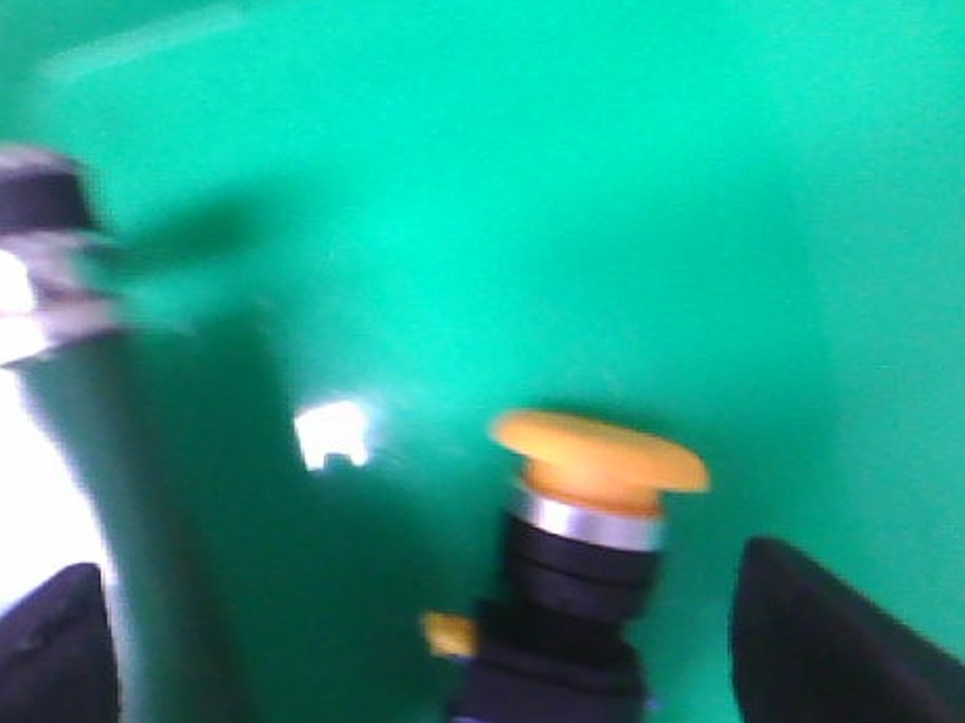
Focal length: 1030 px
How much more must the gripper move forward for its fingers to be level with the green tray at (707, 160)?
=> 10.8 cm
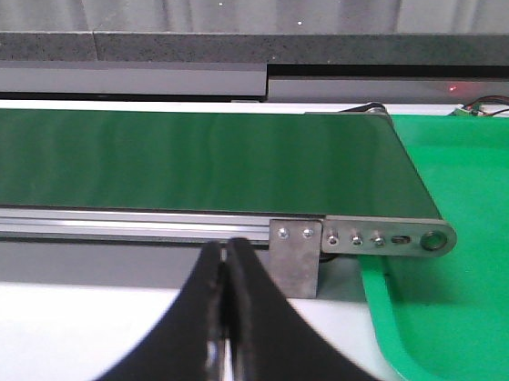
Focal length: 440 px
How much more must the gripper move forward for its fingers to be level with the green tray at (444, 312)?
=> 14.0 cm
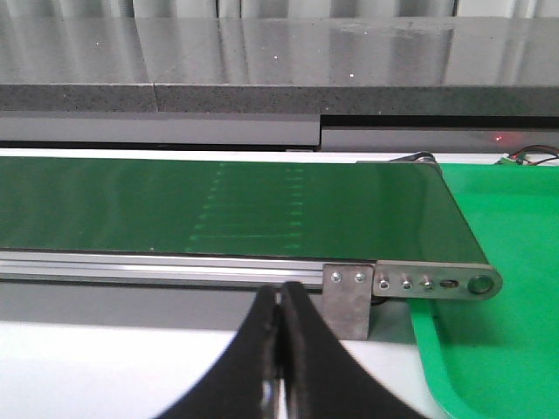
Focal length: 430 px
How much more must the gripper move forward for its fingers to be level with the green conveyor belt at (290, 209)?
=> 22.3 cm
